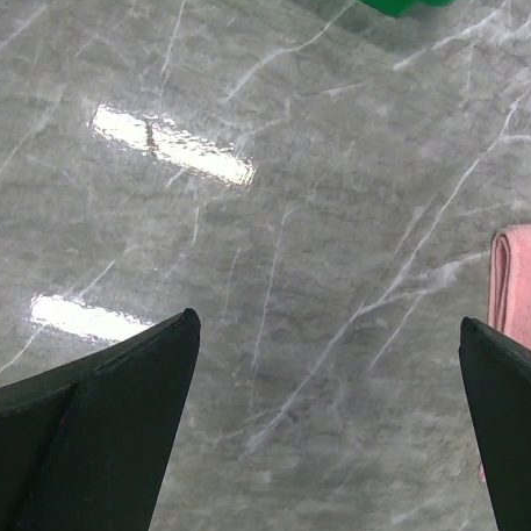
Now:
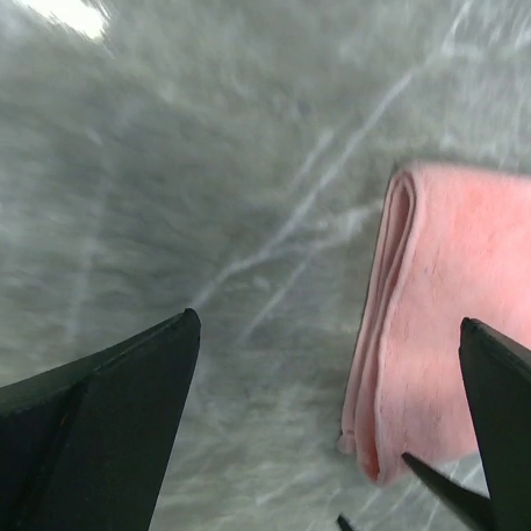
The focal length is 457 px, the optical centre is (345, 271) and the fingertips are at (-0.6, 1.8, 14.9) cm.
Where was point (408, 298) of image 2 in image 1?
[519, 331]
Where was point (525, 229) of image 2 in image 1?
out of view
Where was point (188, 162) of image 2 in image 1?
[327, 238]
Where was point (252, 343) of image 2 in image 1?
[378, 372]
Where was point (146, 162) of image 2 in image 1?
[301, 241]
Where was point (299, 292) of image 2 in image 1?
[411, 330]
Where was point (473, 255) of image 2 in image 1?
out of view
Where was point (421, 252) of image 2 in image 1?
[521, 294]
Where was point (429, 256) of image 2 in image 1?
[530, 296]
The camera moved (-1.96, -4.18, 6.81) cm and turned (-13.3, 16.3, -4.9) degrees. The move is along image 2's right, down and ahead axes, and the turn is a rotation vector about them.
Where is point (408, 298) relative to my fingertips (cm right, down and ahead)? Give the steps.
In image 1: (519, 331)
Lens distortion: small
Without the rotation = (519, 331) rotated by (13.3, -16.3, 4.9) degrees = (380, 232)
Parallax in y = 232 - 298 = -66 px
Pixels from centre = 232 - 271 = -39 px
Depth = (focal length * move down - pixels from centre * move ahead) / parallax = (457 * (-4.18) - (-39) * 6.81) / (-66) = (-1910.26 - (-265.59)) / (-66) = -1644.67 / (-66) = 24.9 cm
Right of the camera = (x - centre x) * depth / focal length = (408 - 345) * 24.9 / 457 = 3.4 cm
Down from the camera = (y - centre y) * depth / focal length = (298 - 271) * 24.9 / 457 = 1.5 cm
From the fingertips = (right, down, depth) - fingertips = (3.4, 1.5, 24.9) - (-0.6, 1.8, 14.9) = (4.0, -0.3, 10.0) cm
If I closed now, would that point be between the fingertips? no
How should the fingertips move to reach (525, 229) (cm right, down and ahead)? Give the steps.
In image 1: out of view, so can't triangulate
Estimated depth ~ 26.8 cm
Right of the camera = (x - centre x) * depth / focal length = (525 - 345) * 26.8 / 457 = 10.6 cm
Down from the camera = (y - centre y) * depth / focal length = (229 - 271) * 26.8 / 457 = -2.5 cm
From the fingertips = (right, down, depth) - fingertips = (10.6, -2.5, 26.8) - (-0.6, 1.8, 14.9) = (11.2, -4.3, 11.9) cm
If I closed now, would that point be between the fingertips? no
